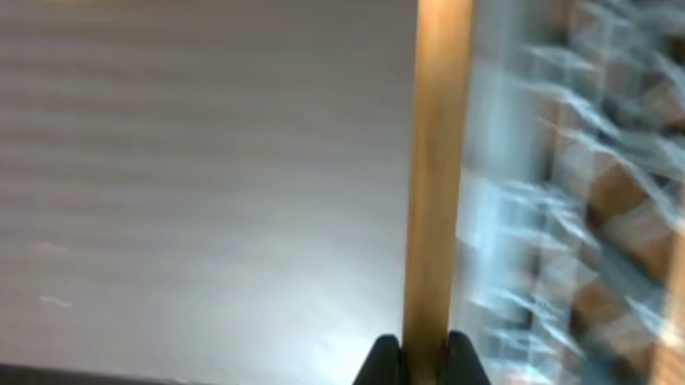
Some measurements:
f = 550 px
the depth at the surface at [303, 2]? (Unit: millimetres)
257 millimetres.
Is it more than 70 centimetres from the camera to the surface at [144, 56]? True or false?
False.
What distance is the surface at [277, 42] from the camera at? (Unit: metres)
0.264 metres.
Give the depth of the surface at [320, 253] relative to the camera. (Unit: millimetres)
279 millimetres.
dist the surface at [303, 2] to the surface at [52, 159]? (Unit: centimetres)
15.4 centimetres.
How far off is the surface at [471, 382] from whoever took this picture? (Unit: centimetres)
7.5 centimetres.
